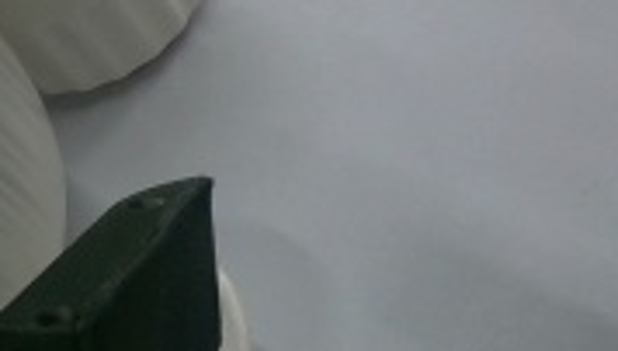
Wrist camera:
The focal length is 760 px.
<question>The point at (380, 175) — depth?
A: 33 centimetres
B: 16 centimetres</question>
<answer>B: 16 centimetres</answer>
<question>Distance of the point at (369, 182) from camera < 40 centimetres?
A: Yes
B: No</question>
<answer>A: Yes</answer>
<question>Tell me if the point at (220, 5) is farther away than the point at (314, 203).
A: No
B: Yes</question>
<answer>B: Yes</answer>
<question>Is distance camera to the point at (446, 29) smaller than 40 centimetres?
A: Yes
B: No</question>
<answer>A: Yes</answer>
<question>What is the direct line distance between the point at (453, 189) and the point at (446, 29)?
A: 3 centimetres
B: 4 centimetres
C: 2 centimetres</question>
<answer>B: 4 centimetres</answer>
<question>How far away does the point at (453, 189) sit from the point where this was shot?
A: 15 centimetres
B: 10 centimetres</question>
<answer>A: 15 centimetres</answer>
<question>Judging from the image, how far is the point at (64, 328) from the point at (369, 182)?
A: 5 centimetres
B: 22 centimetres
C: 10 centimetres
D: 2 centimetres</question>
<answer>C: 10 centimetres</answer>
